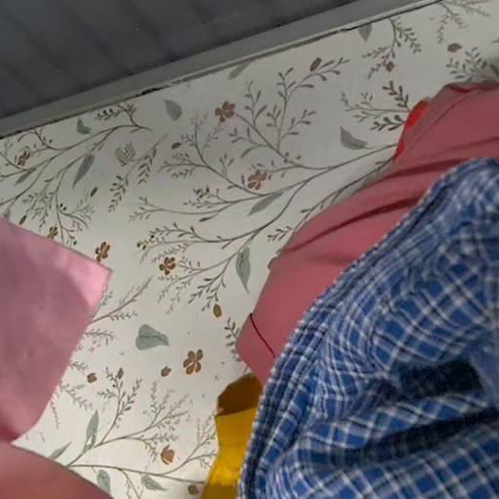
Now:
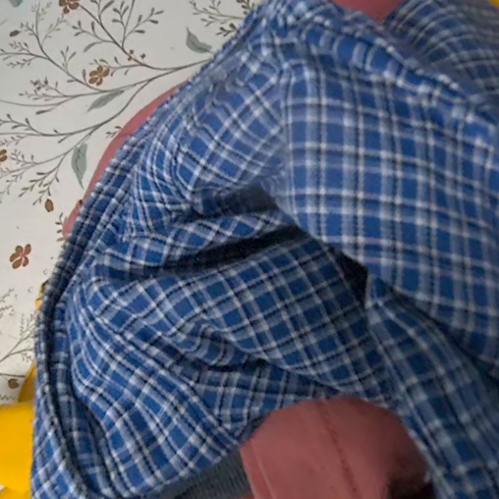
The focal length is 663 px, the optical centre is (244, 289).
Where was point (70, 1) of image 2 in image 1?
[225, 110]
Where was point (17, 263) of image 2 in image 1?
[190, 369]
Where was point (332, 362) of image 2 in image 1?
out of view
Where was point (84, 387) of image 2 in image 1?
out of view
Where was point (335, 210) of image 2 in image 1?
out of view
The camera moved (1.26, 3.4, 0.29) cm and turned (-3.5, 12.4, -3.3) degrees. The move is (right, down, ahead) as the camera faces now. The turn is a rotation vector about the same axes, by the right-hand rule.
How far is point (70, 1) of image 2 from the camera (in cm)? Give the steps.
Same point in image 1: (225, 110)
Lens distortion: small, but non-square pixels can throw off triangulation
Estimated depth ≈ 49.9 cm
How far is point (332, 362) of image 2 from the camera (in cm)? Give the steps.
Same point in image 1: out of view, so can't triangulate
Estimated depth ≈ 16.2 cm
